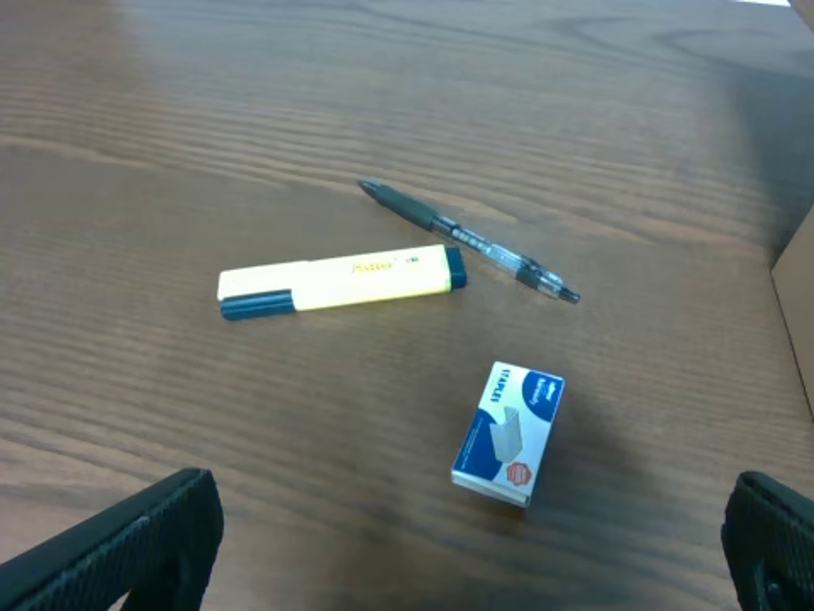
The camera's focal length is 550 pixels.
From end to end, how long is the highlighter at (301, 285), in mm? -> Maybe 116 mm.
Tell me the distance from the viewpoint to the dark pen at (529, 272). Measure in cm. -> Roughly 27.9 cm from the viewpoint.
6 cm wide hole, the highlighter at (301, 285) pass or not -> Yes
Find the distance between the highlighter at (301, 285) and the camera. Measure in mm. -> 259 mm, roughly.
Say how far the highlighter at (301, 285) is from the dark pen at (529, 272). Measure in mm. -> My estimate is 112 mm.
